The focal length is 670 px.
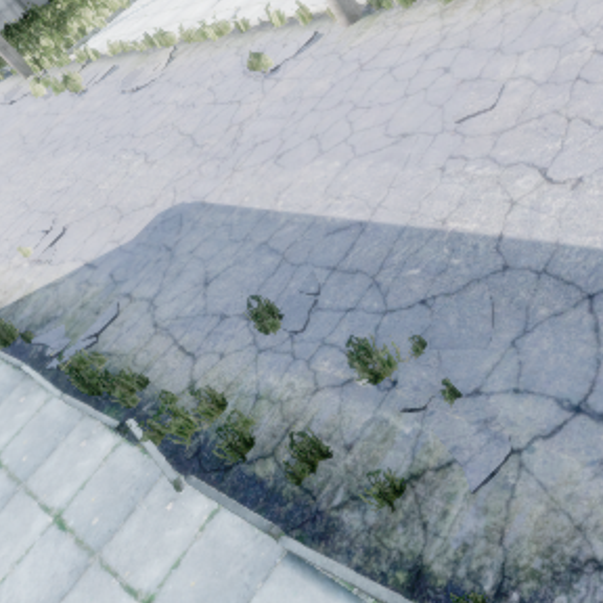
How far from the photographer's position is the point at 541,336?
529 cm

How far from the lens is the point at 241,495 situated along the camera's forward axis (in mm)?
6113

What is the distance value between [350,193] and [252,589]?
498 cm

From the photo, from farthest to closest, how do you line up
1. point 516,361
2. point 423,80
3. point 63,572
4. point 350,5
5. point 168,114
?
point 168,114, point 350,5, point 423,80, point 63,572, point 516,361

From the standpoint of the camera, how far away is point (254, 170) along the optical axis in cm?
1071

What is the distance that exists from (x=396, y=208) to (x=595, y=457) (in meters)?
4.21

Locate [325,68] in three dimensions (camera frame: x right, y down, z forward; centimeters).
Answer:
(51, -407, 1204)

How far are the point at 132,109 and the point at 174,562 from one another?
41.9 ft

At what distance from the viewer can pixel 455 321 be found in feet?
19.5

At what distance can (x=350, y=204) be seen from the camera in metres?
8.45

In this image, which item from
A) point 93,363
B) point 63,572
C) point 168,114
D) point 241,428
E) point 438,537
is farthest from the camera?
point 168,114

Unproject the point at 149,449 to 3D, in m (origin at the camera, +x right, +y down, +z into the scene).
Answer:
(-1.44, 1.49, 7.10)

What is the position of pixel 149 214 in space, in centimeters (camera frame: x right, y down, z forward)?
(-234, -139, 1176)

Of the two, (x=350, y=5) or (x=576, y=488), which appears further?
(x=350, y=5)

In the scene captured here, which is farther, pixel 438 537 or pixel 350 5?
pixel 350 5

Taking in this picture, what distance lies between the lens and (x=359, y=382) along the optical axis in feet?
20.4

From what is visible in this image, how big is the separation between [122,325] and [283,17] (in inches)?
338

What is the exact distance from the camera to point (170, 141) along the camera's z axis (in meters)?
13.7

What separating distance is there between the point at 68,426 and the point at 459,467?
5.34 meters

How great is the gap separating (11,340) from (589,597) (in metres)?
9.61

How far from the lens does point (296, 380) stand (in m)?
6.75

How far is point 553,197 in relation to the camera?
634 cm

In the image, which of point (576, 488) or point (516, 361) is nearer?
point (576, 488)
